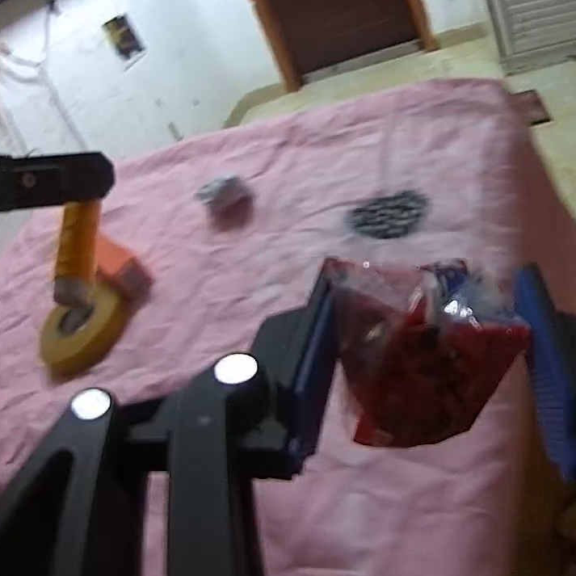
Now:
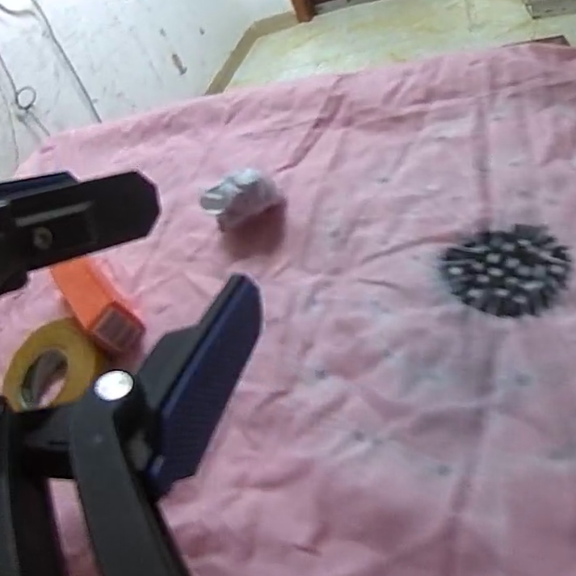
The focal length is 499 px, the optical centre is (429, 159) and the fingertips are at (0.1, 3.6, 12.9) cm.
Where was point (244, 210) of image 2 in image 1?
[226, 199]
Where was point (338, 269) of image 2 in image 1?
[285, 227]
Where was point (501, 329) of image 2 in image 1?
[379, 246]
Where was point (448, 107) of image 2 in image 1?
[368, 126]
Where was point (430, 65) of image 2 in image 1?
[360, 101]
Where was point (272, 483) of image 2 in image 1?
[228, 346]
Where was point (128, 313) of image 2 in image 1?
[142, 270]
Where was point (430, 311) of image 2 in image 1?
[337, 240]
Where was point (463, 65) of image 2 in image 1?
[381, 98]
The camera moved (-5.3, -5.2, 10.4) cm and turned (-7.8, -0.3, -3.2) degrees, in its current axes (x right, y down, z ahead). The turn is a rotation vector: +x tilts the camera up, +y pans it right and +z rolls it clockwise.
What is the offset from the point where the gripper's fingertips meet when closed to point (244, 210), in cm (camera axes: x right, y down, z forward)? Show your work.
Match in image 1: (226, 199)
Lens distortion: large, but it has little effect on this depth
Without the rotation = (226, 199) rotated by (7.8, 0.3, 3.2) degrees = (229, 120)
Shift in y = 120 - 210 = -90 px
Pixels from centre = 120 - 159 = -39 px
Depth = (focal length * move down - pixels from centre * move ahead) / shift = (499 * (-5.2) - (-39) * 10.4) / (-90) = (-2594.8 - (-405.6)) / (-90) = -2189.2 / (-90) = 24.3 cm
Right of the camera ≈ -9.4 cm
Down from the camera ≈ 2.6 cm
From the fingertips = (right, down, depth) - fingertips = (-9.4, 2.6, 24.3) - (0.1, 3.6, 12.9) = (-9.5, -1.0, 11.4) cm
Is that point where the fingertips would close? no
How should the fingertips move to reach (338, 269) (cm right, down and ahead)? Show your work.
Match in image 1: (285, 227)
Lens distortion: small
Without the rotation = (285, 227) rotated by (7.8, 0.3, 3.2) degrees = (287, 151)
Shift in y = 151 - 269 = -118 px
Pixels from centre = 151 - 159 = -8 px
Depth = (focal length * move down - pixels from centre * move ahead) / shift = (499 * (-5.2) - (-8) * 10.4) / (-118) = (-2594.8 - (-83.2)) / (-118) = -2511.6 / (-118) = 21.3 cm
Right of the camera ≈ -4.0 cm
Down from the camera ≈ 4.8 cm
From the fingertips = (right, down, depth) - fingertips = (-4.0, 4.8, 21.3) - (0.1, 3.6, 12.9) = (-4.1, 1.2, 8.4) cm
Is that point where the fingertips would close? no
